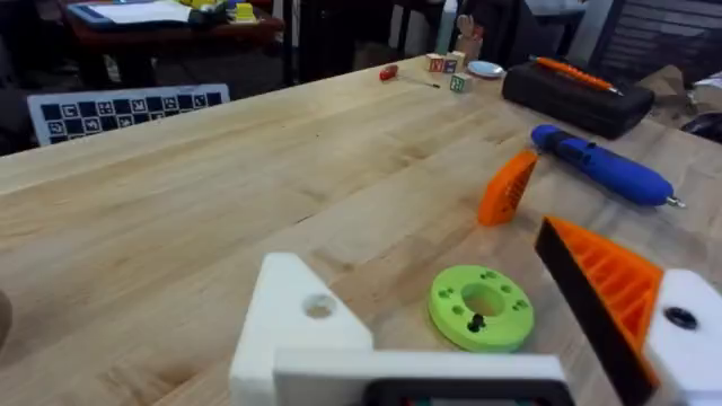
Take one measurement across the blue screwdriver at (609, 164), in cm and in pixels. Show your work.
Actual size ~ 4.2 cm
Endpoints: (601, 182), (615, 154)
Apparent size = sqrt((615 - 601)**2 + (182 - 154)**2) = 31 px
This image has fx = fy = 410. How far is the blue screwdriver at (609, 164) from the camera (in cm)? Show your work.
Distance = focal length * actual size / apparent size = 410 * 4.2 / 31 = 55.5 cm
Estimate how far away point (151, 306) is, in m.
0.339
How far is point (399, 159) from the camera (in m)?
0.581
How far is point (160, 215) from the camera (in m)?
0.432
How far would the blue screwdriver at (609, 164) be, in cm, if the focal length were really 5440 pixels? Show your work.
Distance = focal length * actual size / apparent size = 5440 * 4.2 / 31 = 737.0 cm
